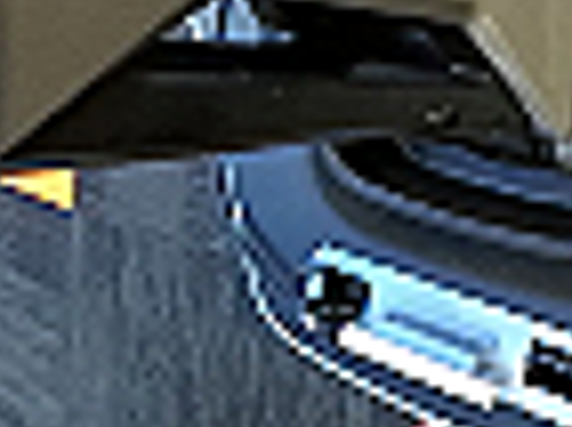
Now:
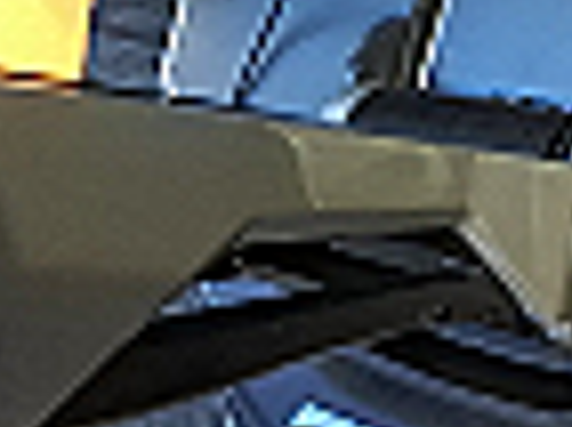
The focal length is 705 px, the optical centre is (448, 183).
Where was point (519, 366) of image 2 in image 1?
[533, 205]
